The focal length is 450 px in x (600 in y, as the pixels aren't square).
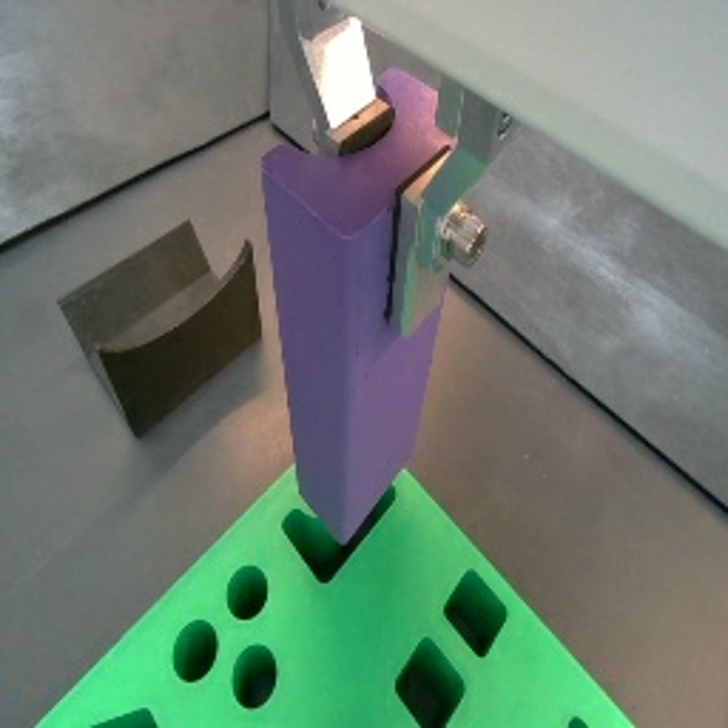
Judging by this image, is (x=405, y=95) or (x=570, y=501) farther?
(x=570, y=501)

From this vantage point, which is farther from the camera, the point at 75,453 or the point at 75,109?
the point at 75,109

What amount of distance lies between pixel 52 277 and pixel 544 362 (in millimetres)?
452

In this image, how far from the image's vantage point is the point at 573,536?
0.312m

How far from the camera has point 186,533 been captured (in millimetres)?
299

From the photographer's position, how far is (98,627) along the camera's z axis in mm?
267

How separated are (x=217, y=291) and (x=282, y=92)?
303mm

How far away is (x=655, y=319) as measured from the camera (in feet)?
1.149

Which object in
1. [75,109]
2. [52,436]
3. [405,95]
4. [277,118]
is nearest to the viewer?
[405,95]

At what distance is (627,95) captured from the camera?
0.059m

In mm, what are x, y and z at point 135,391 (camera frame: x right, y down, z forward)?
(-154, 12, 309)

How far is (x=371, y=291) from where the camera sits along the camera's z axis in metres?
0.130

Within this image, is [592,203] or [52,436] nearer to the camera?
[52,436]

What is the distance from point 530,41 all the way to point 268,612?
0.728 ft

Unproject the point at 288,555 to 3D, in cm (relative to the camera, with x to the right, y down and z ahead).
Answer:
(-3.7, 7.8, 24.5)

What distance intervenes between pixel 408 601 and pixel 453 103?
19.4cm

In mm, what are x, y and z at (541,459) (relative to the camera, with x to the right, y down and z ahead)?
(144, 53, 342)

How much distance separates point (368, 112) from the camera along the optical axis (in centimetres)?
13.0

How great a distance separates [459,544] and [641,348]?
0.711 ft

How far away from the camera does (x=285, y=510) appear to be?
0.258 m

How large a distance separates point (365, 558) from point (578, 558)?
0.160 m

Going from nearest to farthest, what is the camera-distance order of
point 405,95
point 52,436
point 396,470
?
1. point 405,95
2. point 396,470
3. point 52,436

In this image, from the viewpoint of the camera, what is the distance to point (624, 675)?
10.62 inches
